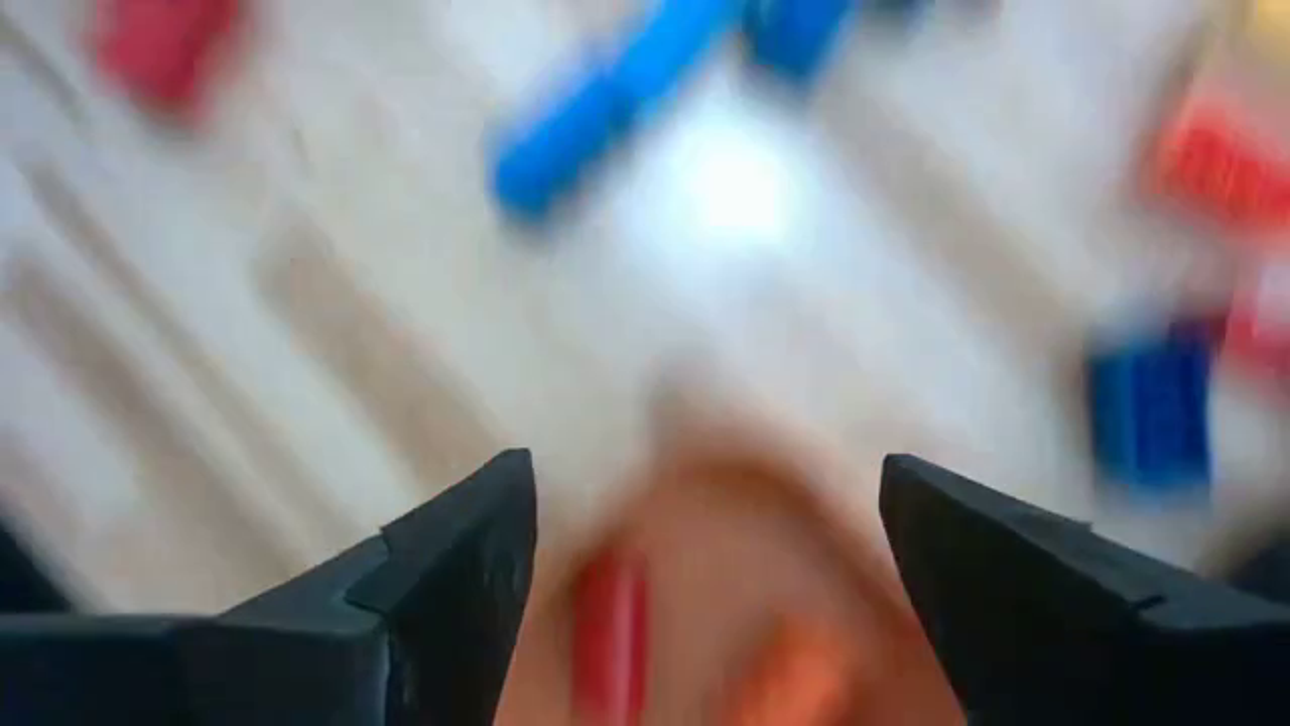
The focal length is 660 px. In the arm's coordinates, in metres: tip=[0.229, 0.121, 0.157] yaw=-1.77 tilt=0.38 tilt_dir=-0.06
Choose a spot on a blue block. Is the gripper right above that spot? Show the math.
Blue block: pixel (1149, 376)
Spot straight below the gripper: (702, 417)
Offset right in the image ≈ 0.175 m
Offset up in the image ≈ 0.018 m
Image right, in the arm's axes = (cos(yaw), sin(yaw)) = (cos(-1.77), sin(-1.77)) = (-0.198, -0.980)
Image up, in the arm's axes = (-sin(yaw), cos(yaw)) = (0.980, -0.198)
Move = offset right × image right + offset up × image up = 0.175 × (-0.198, -0.980) + 0.018 × (0.980, -0.198) = (-0.017, -0.175) m
Target = tip + move = (0.229, 0.121) + (-0.017, -0.175) = (0.212, -0.054) m
Distance to move = √((-0.017)² + (-0.175)²) = 0.176 m
Lined up (within 0.02 m)? 0.176 ≥ 0.02, so no
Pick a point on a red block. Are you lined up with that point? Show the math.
Red block: pixel (158, 39)
Spot straight below the gripper: (702, 417)
Offset right in the image ≈ -0.217 m
Offset up in the image ≈ 0.149 m
Image right, in the arm's axes = (cos(yaw), sin(yaw)) = (cos(-1.77), sin(-1.77)) = (-0.198, -0.980)
Image up, in the arm's axes = (-sin(yaw), cos(yaw)) = (0.980, -0.198)
Move = offset right × image right + offset up × image up = -0.217 × (-0.198, -0.980) + 0.149 × (0.980, -0.198) = (0.189, 0.183) m
Target = tip + move = (0.229, 0.121) + (0.189, 0.183) = (0.418, 0.304) m
Distance to move = √(0.189² + 0.183²) = 0.263 m
Lined up (within 0.02 m)? 0.263 ≥ 0.02, so no
